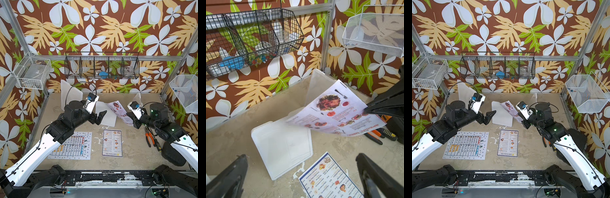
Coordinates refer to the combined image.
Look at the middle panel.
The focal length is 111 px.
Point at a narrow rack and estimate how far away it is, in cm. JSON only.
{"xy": [254, 38], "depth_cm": 48.1}
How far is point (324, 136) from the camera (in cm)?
50.2
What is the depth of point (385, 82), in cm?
64.0
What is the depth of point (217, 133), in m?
0.509
